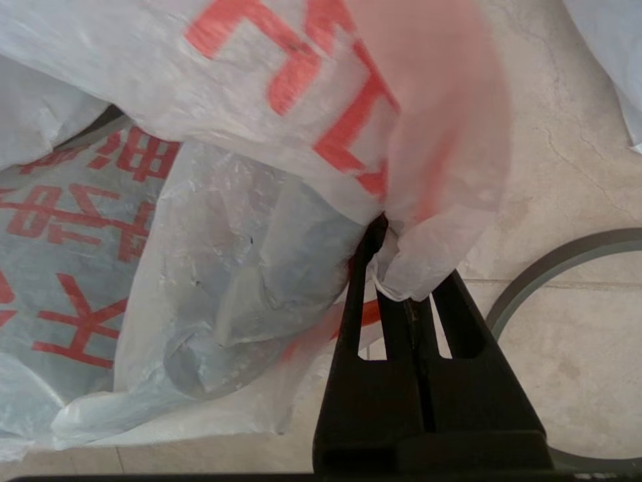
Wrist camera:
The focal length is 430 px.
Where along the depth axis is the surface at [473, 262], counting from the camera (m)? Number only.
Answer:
0.365
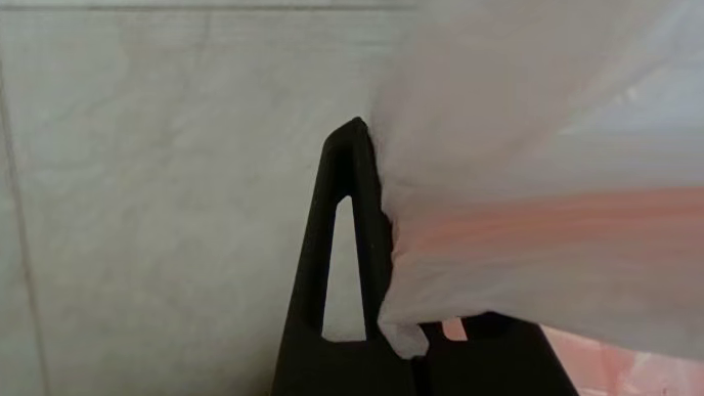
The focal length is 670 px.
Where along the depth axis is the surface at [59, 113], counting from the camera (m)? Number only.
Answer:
0.370
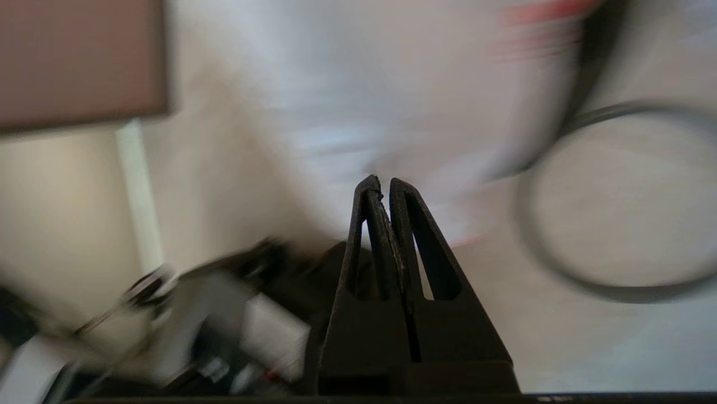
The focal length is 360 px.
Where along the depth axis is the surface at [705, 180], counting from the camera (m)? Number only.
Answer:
0.399
